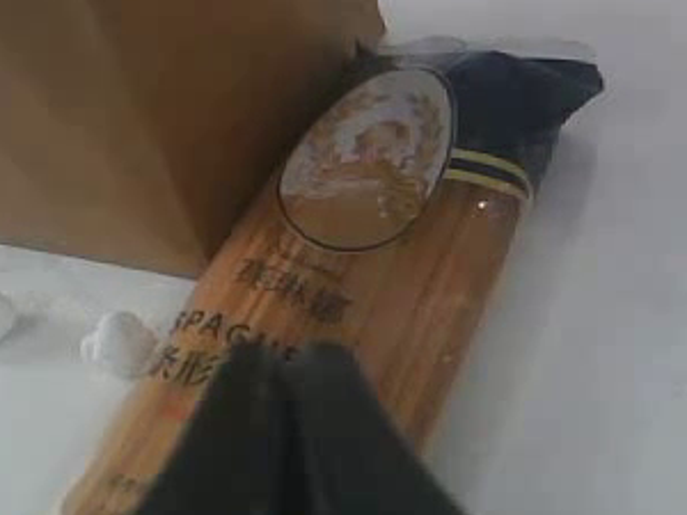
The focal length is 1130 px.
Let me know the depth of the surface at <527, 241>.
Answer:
13.5 inches
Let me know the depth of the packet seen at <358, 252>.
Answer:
12.7 inches
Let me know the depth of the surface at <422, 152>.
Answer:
13.3 inches
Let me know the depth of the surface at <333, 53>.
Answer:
15.2 inches
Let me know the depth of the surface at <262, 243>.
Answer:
13.1 inches
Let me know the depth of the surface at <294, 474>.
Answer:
3.8 inches
